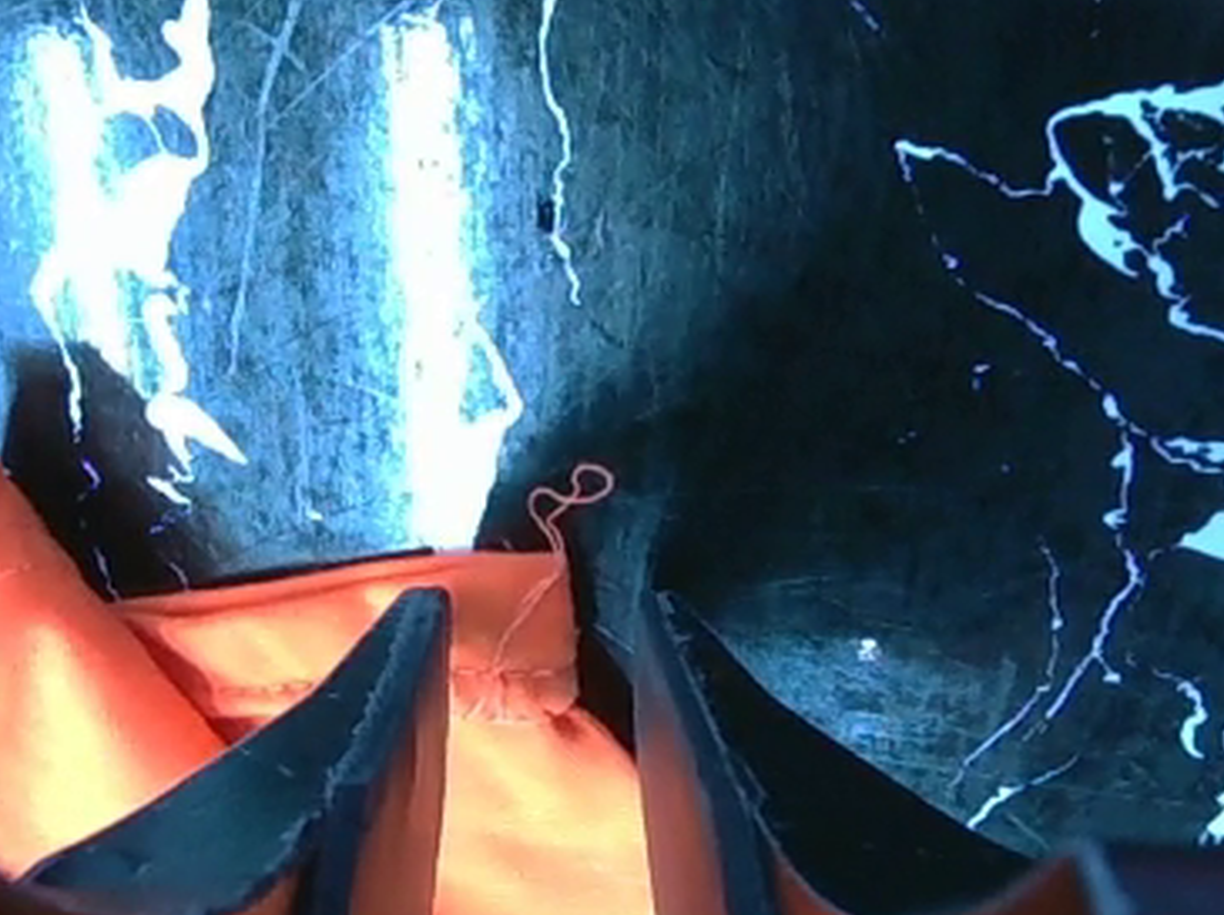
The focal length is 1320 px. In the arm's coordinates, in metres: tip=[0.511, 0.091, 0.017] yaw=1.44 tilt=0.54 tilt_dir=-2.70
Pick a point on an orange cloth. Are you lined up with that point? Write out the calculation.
Orange cloth: pixel (28, 712)
Spot straight below the gripper: (542, 606)
Error right in the picture ≈ -0.064 m
Error up in the picture ≈ -0.020 m
Picture right, in the arm's axes = (cos(yaw), sin(yaw)) = (cos(1.44), sin(1.44)) = (0.130, 0.991)
Picture up, in the arm's axes = (-sin(yaw), cos(yaw)) = (-0.991, 0.130)
Move = error right · picture right + error up · picture up = -0.064 · (0.130, 0.991) + (-0.020) · (-0.991, 0.130) = (0.011, -0.066) m
Goal = tip + move = (0.511, 0.091) + (0.011, -0.066) = (0.522, 0.025) m
Length of the move = √(0.011² + (-0.066)²) = 0.067 m
Lined up (within 0.02 m)? 0.067 ≥ 0.02, so no
